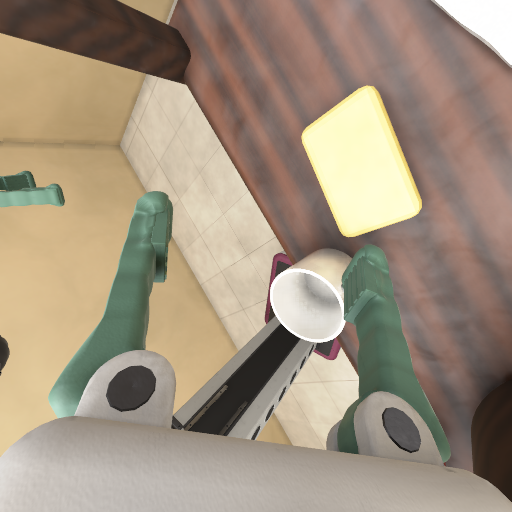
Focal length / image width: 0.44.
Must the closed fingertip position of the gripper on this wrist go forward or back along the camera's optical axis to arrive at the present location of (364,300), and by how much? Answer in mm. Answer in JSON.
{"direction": "back", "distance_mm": 29}

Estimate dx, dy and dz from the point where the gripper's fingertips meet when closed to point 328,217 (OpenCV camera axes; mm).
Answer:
(85, -39, 160)

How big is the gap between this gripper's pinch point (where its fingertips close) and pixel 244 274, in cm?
142.9

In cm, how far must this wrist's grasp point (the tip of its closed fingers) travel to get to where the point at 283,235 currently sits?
21.0

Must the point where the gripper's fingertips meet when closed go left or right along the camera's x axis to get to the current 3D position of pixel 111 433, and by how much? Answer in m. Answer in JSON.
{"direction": "left", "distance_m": 0.027}

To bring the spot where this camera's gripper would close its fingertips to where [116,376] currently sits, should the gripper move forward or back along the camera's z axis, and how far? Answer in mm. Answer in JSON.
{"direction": "back", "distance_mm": 84}

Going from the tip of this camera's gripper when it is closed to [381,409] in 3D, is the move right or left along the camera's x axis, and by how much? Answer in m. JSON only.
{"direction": "right", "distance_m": 0.027}

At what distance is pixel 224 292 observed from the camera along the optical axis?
5.693 feet

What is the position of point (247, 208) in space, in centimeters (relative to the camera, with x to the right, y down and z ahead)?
(-4.9, -27.3, 137.1)

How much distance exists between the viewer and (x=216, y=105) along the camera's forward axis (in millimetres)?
338

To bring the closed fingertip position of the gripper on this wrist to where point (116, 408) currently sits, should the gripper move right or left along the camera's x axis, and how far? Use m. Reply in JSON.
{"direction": "left", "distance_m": 0.033}

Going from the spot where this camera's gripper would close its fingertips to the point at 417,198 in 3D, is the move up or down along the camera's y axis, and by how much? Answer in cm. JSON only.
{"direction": "up", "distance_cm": 4.3}

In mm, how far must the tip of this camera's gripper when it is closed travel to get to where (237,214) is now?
1321

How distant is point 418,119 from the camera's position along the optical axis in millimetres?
218

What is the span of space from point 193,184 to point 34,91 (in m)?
0.908

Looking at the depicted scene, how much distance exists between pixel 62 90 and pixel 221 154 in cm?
94.2

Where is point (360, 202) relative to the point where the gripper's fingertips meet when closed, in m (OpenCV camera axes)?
(0.100, -0.045, 0.105)

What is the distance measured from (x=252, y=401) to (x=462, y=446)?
553 mm

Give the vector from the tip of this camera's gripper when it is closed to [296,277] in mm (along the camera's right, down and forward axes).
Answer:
(49, 37, 182)

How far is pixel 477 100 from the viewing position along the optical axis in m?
0.193
